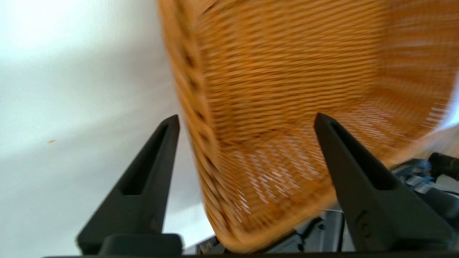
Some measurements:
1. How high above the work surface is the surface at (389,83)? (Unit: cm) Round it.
Roughly 4cm
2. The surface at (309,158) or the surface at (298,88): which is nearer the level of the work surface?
The surface at (298,88)
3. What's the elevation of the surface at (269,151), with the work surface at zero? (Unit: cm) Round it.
Roughly 3cm
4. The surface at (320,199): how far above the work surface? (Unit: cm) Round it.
Roughly 9cm
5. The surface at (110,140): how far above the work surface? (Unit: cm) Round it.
Roughly 0cm
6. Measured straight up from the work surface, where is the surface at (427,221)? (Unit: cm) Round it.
Roughly 17cm
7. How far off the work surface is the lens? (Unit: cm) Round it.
Roughly 19cm
